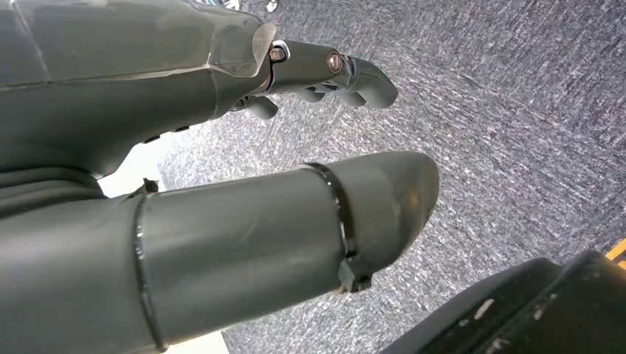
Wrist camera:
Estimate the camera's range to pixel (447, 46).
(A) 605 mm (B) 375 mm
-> A
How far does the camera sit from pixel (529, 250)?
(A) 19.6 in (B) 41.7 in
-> A
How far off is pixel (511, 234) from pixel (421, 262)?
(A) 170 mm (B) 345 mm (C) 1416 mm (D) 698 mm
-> A
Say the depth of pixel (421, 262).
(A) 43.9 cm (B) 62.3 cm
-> B
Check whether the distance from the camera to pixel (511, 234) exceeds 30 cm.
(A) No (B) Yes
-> B
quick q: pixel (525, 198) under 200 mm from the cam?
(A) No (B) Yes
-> A
